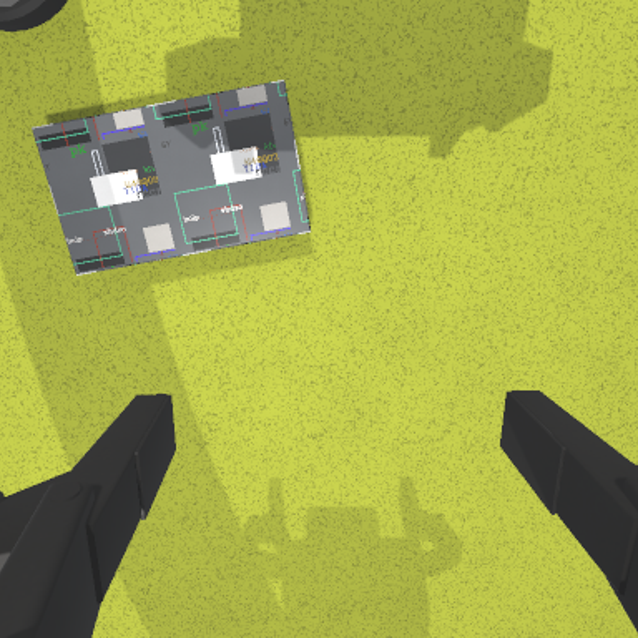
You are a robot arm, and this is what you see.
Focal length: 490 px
pixel (382, 575) distance to camera	388 mm
the box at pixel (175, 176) distance to camera	281 mm
pixel (206, 5) distance to camera	283 mm
pixel (462, 68) distance to camera	296 mm
vertical aim offset for the box, gripper frame	56 mm up
the box left-right relation to gripper	Left
